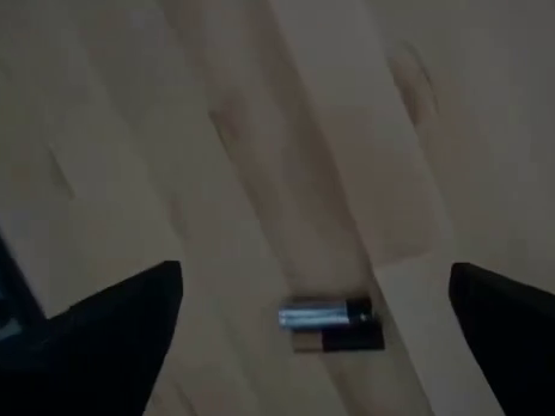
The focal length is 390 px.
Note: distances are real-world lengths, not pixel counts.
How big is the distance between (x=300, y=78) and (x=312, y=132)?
2.8 cm

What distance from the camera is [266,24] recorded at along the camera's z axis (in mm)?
193

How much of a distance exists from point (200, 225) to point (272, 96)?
80 millimetres

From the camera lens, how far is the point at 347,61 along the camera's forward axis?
0.624 feet

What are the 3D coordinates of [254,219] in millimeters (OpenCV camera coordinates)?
(-13, 6, 212)

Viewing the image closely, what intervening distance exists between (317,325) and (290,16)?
158 mm

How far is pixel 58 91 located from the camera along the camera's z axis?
218mm

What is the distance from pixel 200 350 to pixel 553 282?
0.195 meters

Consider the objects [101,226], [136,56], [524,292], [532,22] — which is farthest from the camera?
[101,226]

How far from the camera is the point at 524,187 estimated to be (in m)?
0.186

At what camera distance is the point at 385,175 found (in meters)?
0.196

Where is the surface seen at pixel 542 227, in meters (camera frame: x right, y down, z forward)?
(0.131, 0.010, 0.188)

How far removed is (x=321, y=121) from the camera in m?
0.197

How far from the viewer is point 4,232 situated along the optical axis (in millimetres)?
240

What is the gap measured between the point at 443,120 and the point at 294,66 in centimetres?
7.8

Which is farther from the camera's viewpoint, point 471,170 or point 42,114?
point 42,114

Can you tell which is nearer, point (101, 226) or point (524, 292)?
point (524, 292)

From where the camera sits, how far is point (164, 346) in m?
0.092

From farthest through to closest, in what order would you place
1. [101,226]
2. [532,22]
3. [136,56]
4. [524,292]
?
[101,226], [136,56], [532,22], [524,292]

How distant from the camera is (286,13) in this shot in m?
0.191

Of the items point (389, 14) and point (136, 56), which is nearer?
point (389, 14)

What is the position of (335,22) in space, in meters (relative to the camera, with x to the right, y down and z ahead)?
(0.028, -0.091, 0.188)

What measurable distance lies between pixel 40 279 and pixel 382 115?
0.225m
